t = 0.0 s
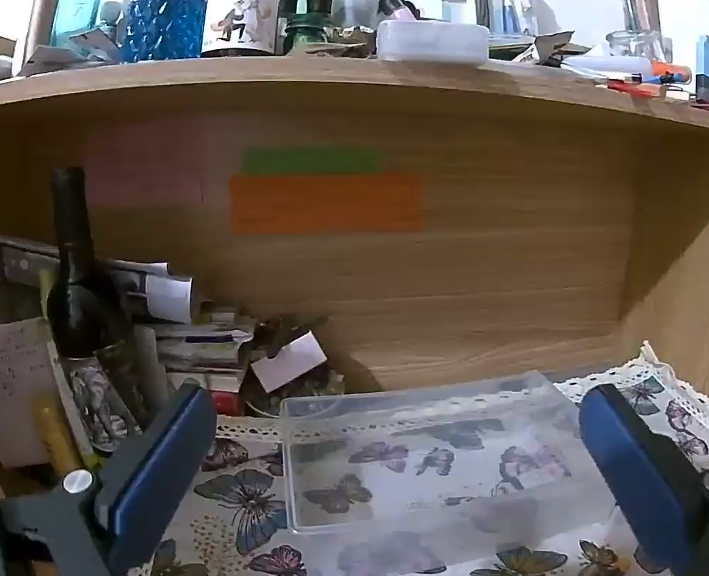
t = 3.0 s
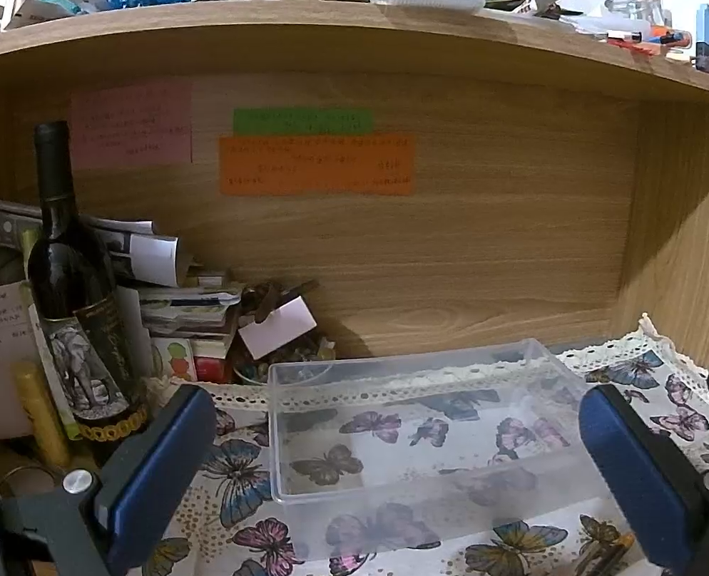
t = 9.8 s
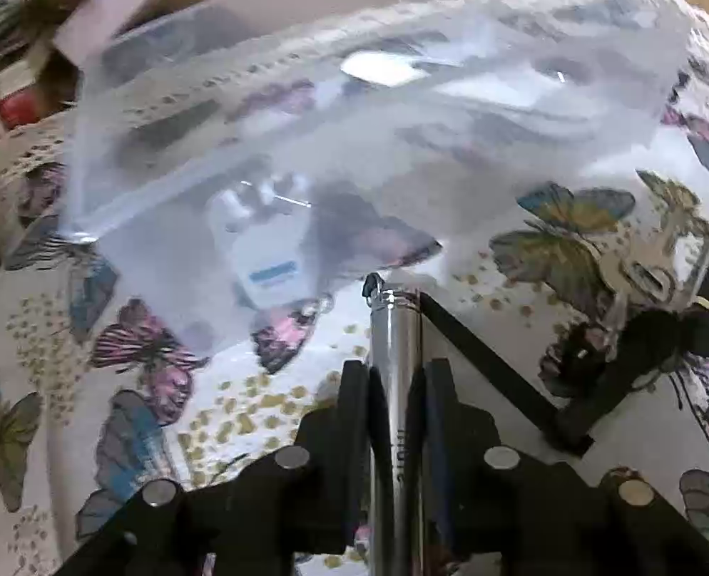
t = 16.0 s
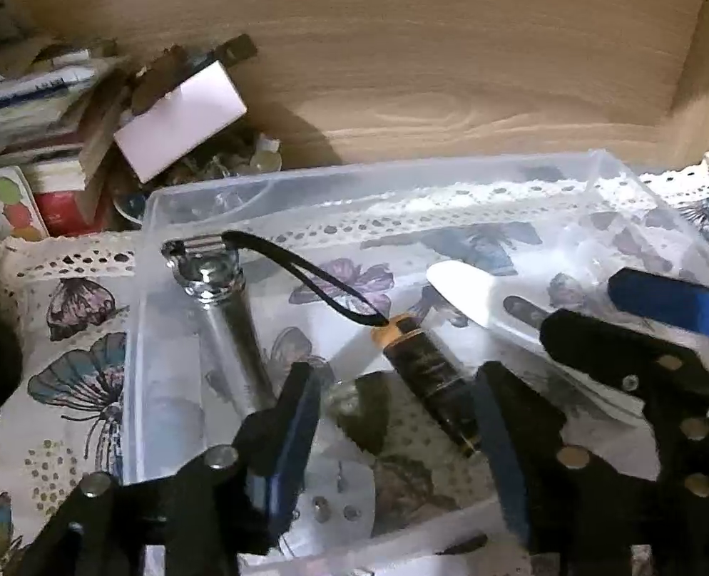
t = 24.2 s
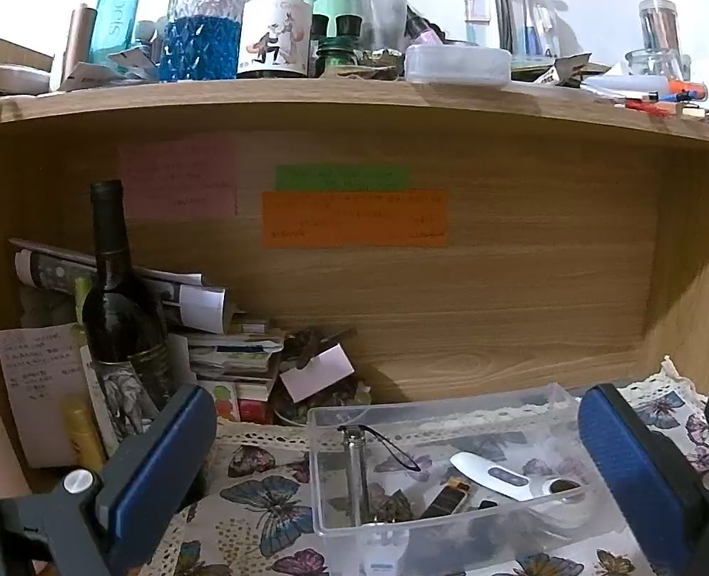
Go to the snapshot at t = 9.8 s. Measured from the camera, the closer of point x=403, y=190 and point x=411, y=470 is point x=411, y=470.
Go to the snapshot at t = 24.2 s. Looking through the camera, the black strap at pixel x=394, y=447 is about 44 centimeters away.
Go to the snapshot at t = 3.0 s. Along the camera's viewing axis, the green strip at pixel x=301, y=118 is 43 centimeters out.
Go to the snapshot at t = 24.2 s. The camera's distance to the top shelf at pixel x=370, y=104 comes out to 25 centimeters.
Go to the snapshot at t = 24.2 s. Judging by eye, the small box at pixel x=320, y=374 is 45 centimeters from the camera.
